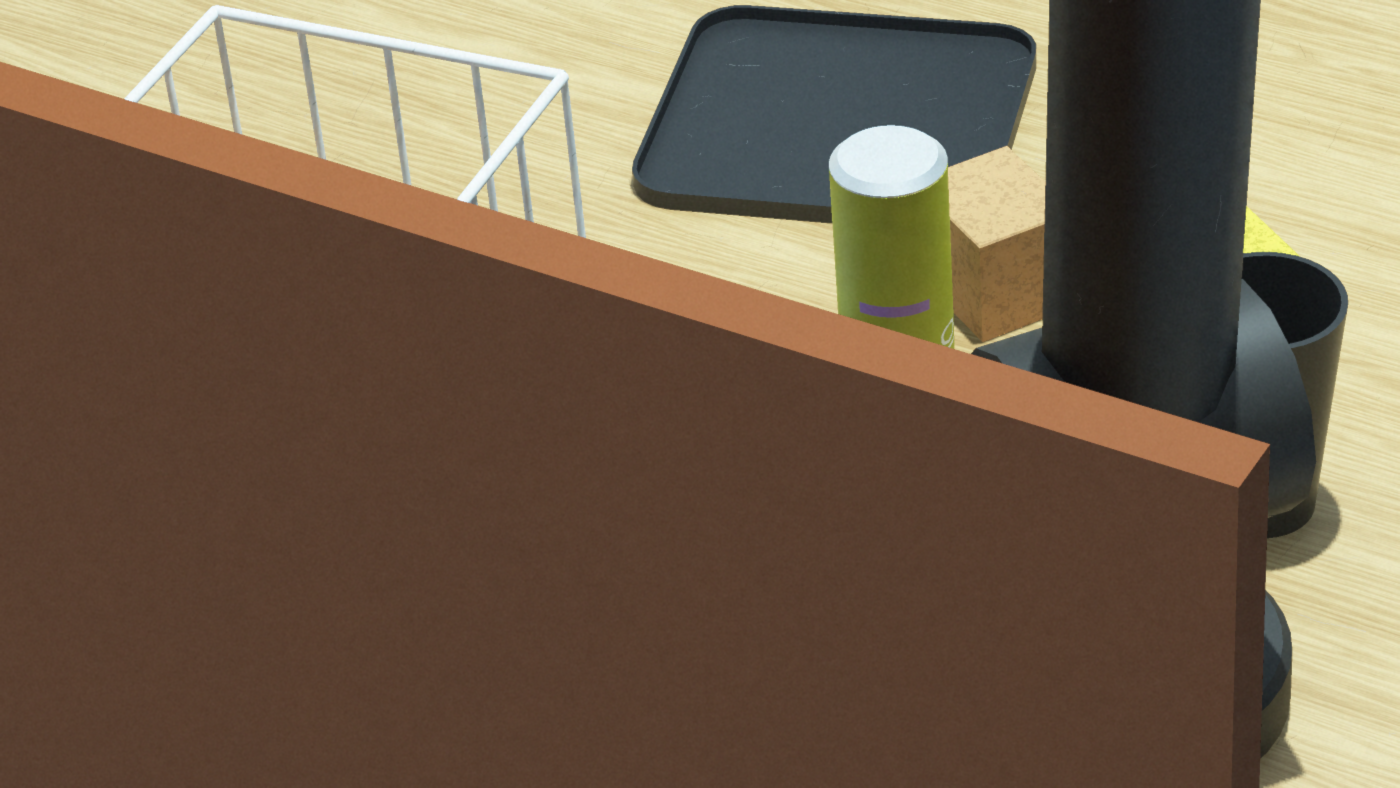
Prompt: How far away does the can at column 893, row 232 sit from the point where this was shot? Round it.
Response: 163 cm

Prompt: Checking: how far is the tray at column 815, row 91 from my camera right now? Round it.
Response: 191 cm

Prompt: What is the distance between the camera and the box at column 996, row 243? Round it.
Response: 171 cm

